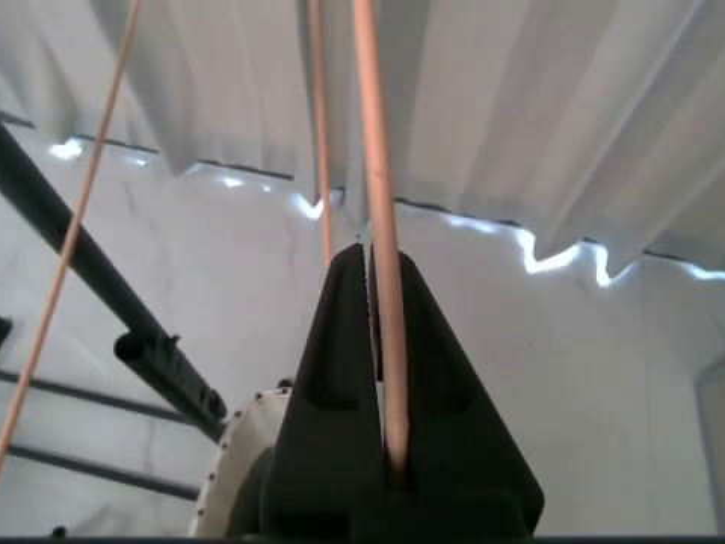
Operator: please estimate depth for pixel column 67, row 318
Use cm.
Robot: Depth: 116.5 cm.
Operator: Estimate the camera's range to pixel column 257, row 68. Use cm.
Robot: Approximately 110.0 cm.
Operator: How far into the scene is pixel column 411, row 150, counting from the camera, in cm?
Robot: That's 117.8 cm.
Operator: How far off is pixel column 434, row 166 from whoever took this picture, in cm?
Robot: Around 121.2 cm.
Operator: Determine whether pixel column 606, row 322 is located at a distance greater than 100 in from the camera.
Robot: No.
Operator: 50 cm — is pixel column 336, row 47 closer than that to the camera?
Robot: No.
